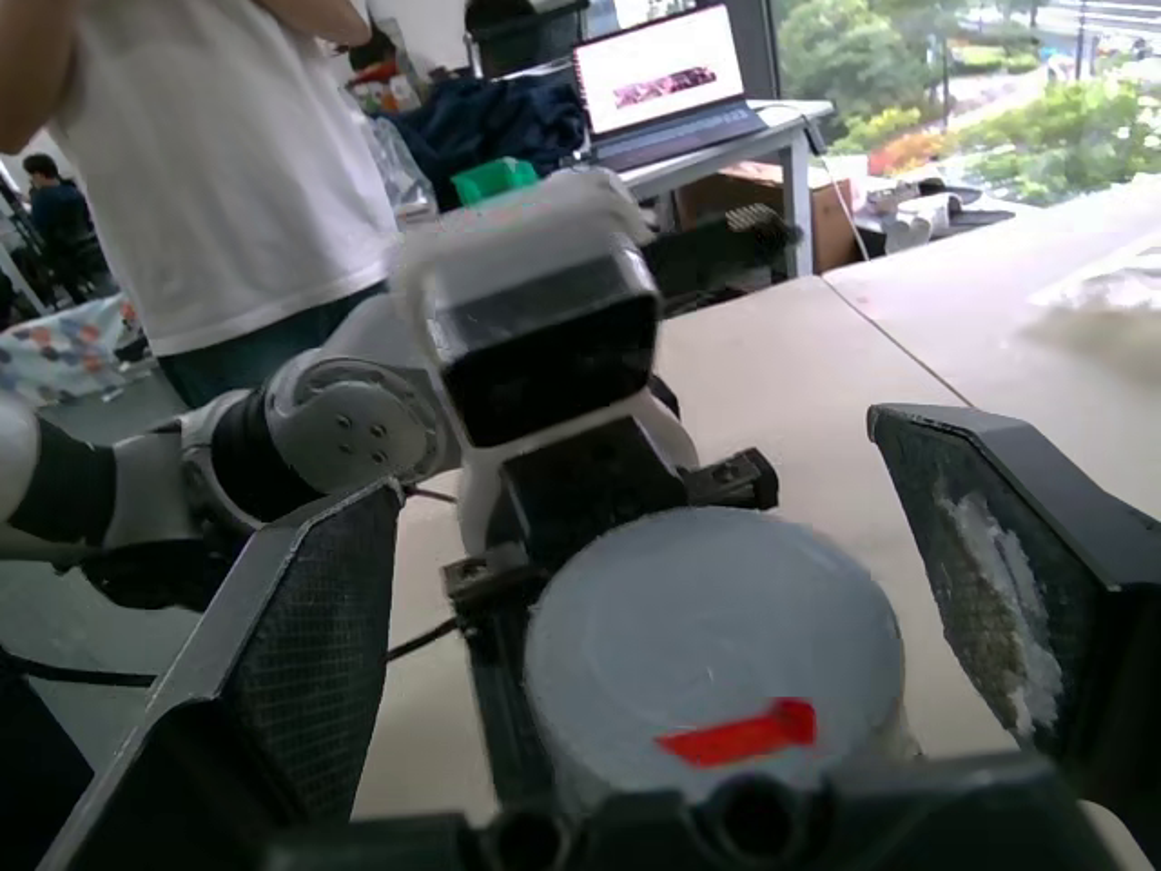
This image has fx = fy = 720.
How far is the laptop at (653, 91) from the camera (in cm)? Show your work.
True size ≈ 30.1 cm
Edges: (587, 112), (740, 66)
Apparent size = √((740 - 587)² + (112 - 66)²) = 160 px
Depth = focal length · true size / apparent size = 720 · 30.1 / 160 = 135.4 cm
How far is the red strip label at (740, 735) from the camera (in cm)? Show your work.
True size ≈ 1.7 cm
Edges: (667, 751), (814, 719)
Apparent size = √((814 - 667)² + (751 - 719)²) = 150 px
Depth = focal length · true size / apparent size = 720 · 1.7 / 150 = 8.2 cm
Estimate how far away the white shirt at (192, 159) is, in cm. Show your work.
True size ≈ 34.9 cm
Edges: (91, 204), (342, 94)
Apparent size = √((342 - 91)² + (204 - 94)²) = 274 px
Depth = focal length · true size / apparent size = 720 · 34.9 / 274 = 91.7 cm
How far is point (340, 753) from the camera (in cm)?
7.4
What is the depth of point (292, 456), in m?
0.25
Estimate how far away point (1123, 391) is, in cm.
40.4
